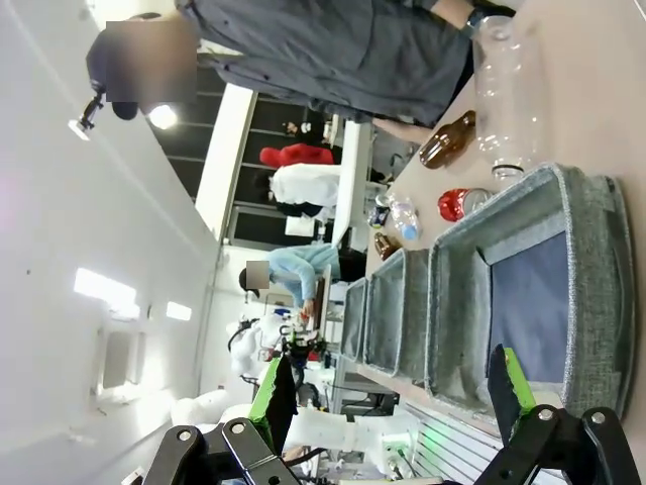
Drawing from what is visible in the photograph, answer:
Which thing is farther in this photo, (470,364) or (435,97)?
(435,97)

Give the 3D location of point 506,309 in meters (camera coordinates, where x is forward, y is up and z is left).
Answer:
(0.412, -0.069, -0.233)

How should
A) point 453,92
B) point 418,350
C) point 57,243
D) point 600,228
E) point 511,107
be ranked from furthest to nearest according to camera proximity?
point 57,243 > point 453,92 > point 418,350 > point 511,107 > point 600,228

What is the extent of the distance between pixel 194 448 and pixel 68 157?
8.204 feet

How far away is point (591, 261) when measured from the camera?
0.221 meters

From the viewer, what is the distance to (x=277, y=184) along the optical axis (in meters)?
4.030

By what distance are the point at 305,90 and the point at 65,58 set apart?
1.894m

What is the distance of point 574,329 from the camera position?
207 mm

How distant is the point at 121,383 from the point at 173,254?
69.17 inches

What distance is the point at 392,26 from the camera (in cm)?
59.8

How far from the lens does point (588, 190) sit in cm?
23.8

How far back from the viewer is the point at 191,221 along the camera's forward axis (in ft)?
15.609

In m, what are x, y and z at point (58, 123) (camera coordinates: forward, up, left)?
(1.729, 0.783, 1.562)

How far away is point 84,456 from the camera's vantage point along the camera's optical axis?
209.6cm

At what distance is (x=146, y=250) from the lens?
11.195 ft

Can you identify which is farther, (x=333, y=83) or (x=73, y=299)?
(x=73, y=299)

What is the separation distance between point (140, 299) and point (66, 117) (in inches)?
79.92

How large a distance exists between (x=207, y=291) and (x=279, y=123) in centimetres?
297.9

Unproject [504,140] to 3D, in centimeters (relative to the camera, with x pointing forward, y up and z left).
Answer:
(35.3, 12.3, -20.3)

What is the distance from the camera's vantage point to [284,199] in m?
4.171

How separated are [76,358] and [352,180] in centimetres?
225.6

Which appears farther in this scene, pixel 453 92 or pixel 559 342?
pixel 453 92

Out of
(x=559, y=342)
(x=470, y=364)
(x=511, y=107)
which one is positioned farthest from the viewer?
(x=470, y=364)
